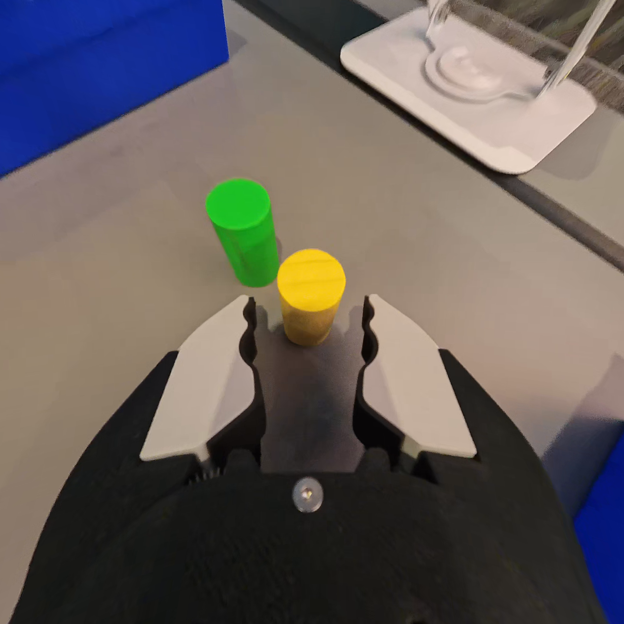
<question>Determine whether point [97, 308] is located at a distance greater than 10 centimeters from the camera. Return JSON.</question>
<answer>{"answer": true}</answer>
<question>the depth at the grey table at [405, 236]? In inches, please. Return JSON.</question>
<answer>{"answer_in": 7.8}</answer>
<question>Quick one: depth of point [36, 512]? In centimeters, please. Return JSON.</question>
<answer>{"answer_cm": 13.0}</answer>
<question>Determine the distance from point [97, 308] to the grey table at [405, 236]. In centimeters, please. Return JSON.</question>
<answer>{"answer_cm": 21.9}</answer>
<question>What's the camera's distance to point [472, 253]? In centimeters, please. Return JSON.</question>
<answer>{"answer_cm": 19.6}</answer>
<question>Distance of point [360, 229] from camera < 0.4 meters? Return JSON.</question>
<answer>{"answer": true}</answer>
